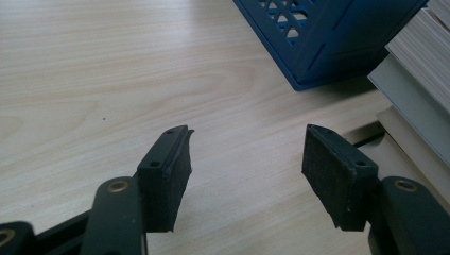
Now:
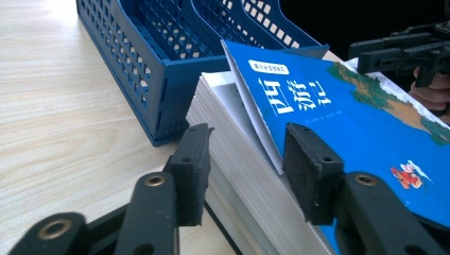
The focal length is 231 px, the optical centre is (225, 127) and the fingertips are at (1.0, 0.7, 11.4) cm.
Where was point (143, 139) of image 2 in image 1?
[284, 81]
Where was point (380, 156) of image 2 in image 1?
out of view
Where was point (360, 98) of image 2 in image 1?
out of view
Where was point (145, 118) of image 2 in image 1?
[287, 57]
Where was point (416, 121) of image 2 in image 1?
out of view
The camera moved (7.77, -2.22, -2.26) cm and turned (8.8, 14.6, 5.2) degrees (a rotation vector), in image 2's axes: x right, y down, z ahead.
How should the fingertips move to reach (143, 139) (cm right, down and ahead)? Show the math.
Same point in image 1: (284, 81)
Lens distortion: small
Corrected for the turn = (284, 81) rotated by (-8.8, -14.6, -5.2) degrees = (221, 116)
Parallax in x = 221 − 143 = 78 px
Pixels from centre = 221 − 225 = -4 px
Depth = (focal length × move right − pixels from centre × move ahead) ÷ parallax = (231 × 7.77 − (-4) × (-2.26)) ÷ 78 = (1794.87 − 9.04) ÷ 78 = 1785.83 ÷ 78 = 22.9 cm
Right of the camera = (x − centre x) × depth ÷ focal length = (143 − 225) × 22.9 ÷ 231 = -8.1 cm
Down from the camera = (y − centre y) × depth ÷ focal length = (139 − 127) × 22.9 ÷ 231 = 1.2 cm
Offset = (right, down, depth) − fingertips = (-8.1, 1.2, 22.9) − (1.0, 0.7, 11.4) = (-9.1, 0.5, 11.5) cm
Would the fingertips close on that exact spot? no
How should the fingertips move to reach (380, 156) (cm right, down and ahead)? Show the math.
Same point in image 1: out of view, so can't triangulate
Depth by eye ≈ 17.0 cm
Right of the camera = (x − centre x) × depth ÷ focal length = (380 − 225) × 17.0 ÷ 231 = 11.4 cm
Down from the camera = (y − centre y) × depth ÷ focal length = (156 − 127) × 17.0 ÷ 231 = 2.1 cm
Offset = (right, down, depth) − fingertips = (11.4, 2.1, 17.0) − (1.0, 0.7, 11.4) = (10.4, 1.4, 5.6) cm
Would the fingertips close on that exact spot? no
